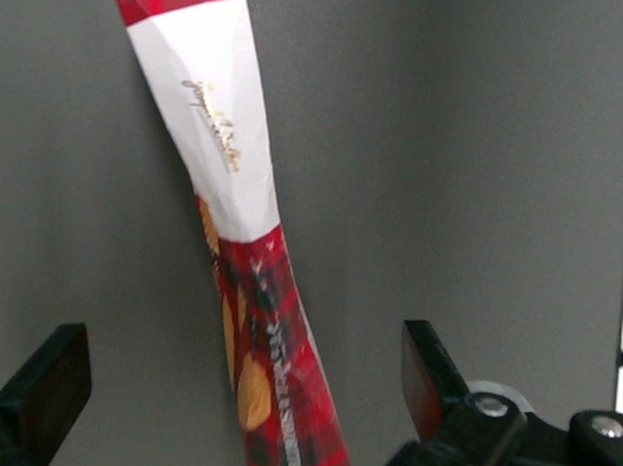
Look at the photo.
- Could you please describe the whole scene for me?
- A long, narrow package in red and white lies on a plain grey surface, with golden-brown food pictured on its lower part. Two dark gripper jaws reach in from the lower left and lower right, and the one on the right has visible metal screws.
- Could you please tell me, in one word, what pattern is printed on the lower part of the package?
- Plaid
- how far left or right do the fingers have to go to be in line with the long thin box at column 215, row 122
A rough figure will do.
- Roughly 8 mm to the left.
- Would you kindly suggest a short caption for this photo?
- Slim package between gripper jaws
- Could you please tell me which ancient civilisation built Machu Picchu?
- Machu Picchu was built by the Inca civilisation in the 15th century.
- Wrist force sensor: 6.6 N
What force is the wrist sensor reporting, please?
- The wrist sensor is reporting a force of 6.6 N.
